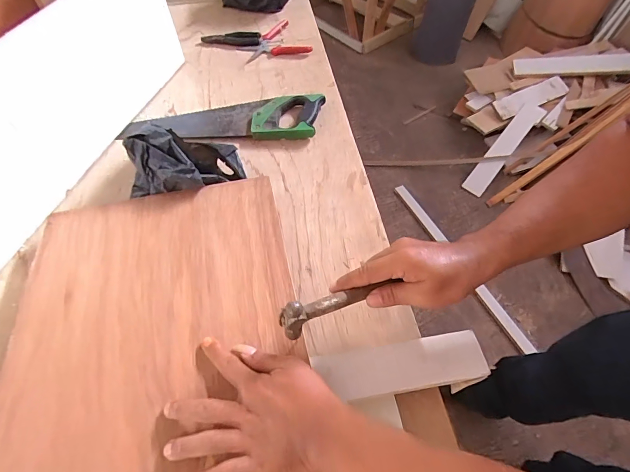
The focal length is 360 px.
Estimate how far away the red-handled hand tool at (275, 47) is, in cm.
89.5
